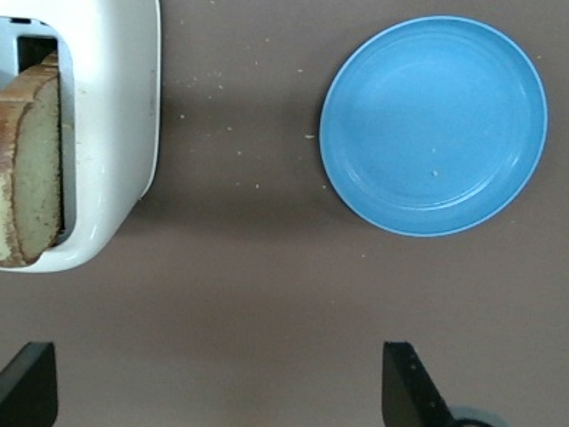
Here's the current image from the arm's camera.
Input: Of the two upright gridlines in a rule-of-thirds overlay, which one, right or left, is closer to the blue plate @ (433,116)?
1: left
2: right
Output: 2: right
Input: Would turning the camera left swing it toward or away from the blue plate @ (433,116)?
1: away from
2: toward
Output: 1: away from
